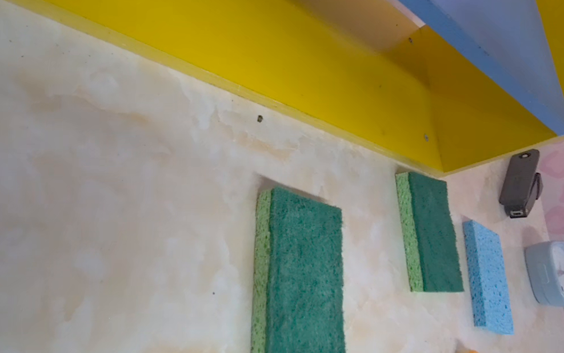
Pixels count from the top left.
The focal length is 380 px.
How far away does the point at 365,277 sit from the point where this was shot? 13.3 in
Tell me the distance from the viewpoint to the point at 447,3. 9.0 in
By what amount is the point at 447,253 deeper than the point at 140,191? 6.8 in
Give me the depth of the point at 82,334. 7.5 in
